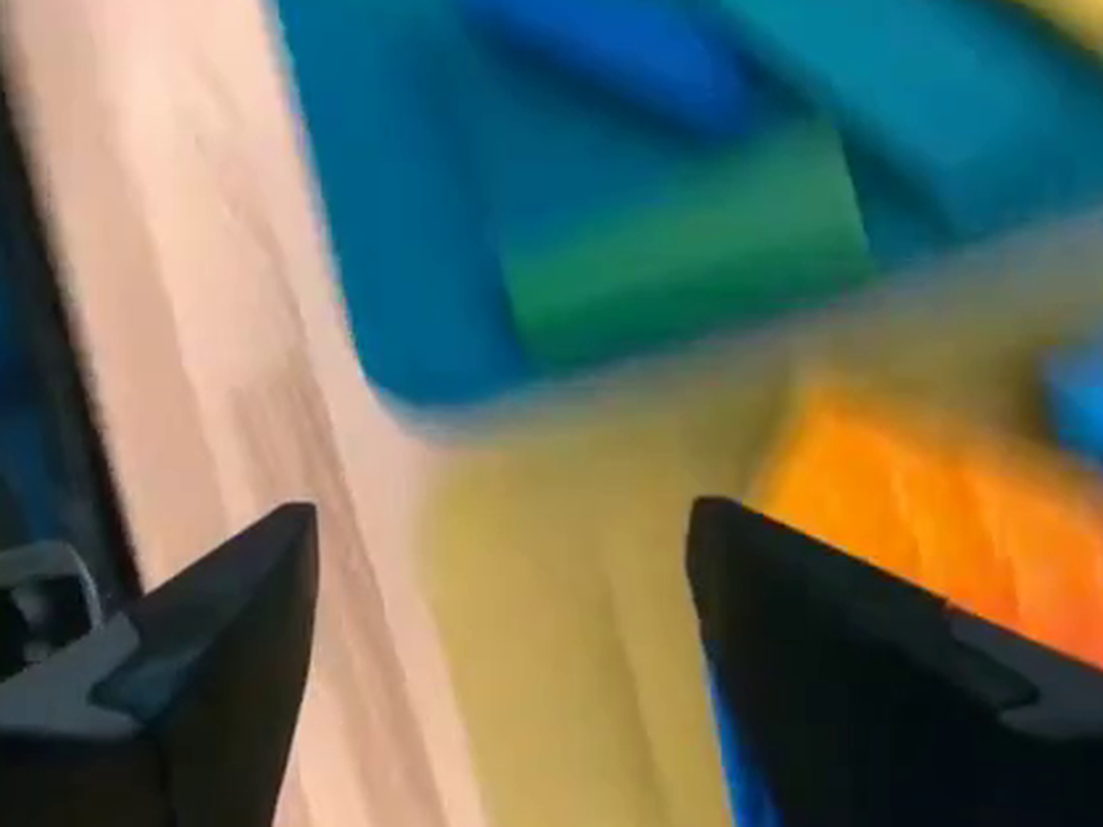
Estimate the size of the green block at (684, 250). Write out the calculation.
True size ≈ 7.4 cm
Opposite edges: (512, 305), (853, 197)
Size in pixels = √((853 − 512)² + (305 − 197)²) = 358 px
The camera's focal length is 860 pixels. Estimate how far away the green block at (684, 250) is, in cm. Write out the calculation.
Depth = focal length × true size ÷ size in pixels = 860 × 7.4 ÷ 358 = 17.8 cm
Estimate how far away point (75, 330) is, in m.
0.304
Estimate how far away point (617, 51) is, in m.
0.185
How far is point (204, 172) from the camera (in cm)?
27.2
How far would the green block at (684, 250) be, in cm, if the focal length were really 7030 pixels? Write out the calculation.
Depth = focal length × true size ÷ size in pixels = 7030 × 7.4 ÷ 358 = 145.3 cm
